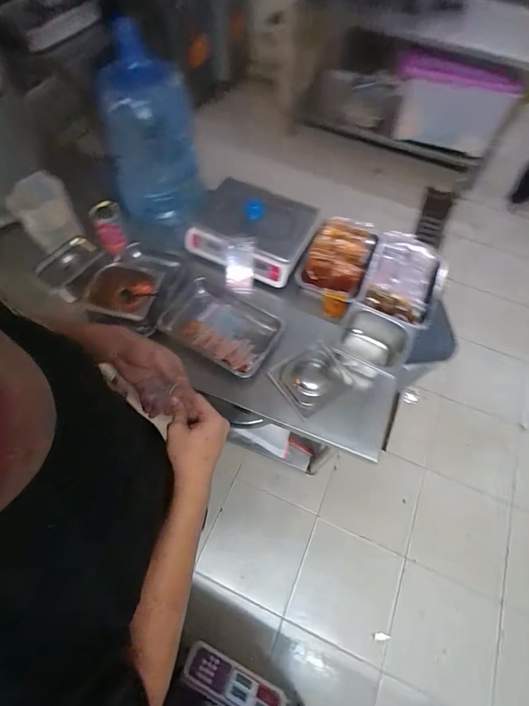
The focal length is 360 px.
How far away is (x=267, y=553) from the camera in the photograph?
1506 millimetres

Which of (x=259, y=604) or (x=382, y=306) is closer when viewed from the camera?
(x=382, y=306)

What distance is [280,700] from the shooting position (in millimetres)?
1081

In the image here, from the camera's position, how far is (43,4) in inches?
65.65

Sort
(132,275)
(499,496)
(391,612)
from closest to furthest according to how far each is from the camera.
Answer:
1. (132,275)
2. (391,612)
3. (499,496)

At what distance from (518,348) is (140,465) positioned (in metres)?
2.149

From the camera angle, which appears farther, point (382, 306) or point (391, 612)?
point (391, 612)

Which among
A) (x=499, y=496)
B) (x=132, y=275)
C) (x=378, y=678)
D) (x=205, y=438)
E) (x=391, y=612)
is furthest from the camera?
(x=499, y=496)

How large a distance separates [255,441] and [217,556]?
0.540m

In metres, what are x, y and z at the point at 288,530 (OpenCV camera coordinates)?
(0.103, 0.770, 1.538)

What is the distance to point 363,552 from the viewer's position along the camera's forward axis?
1.556 metres

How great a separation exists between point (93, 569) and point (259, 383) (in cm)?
52.4

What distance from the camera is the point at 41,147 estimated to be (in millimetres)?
1735

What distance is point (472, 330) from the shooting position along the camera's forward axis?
82.99 inches

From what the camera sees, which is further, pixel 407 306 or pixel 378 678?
pixel 378 678

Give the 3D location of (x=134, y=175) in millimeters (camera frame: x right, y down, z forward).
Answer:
(-402, -550, 1100)

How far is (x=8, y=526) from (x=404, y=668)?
1438 millimetres

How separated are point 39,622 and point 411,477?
1.517m

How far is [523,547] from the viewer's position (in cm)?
153.4

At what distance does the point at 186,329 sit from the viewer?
3.151ft

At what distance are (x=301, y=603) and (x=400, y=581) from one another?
1.378 feet

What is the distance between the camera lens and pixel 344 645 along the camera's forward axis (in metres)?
1.333

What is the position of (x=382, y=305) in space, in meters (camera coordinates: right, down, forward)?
(0.334, -0.135, 1.005)
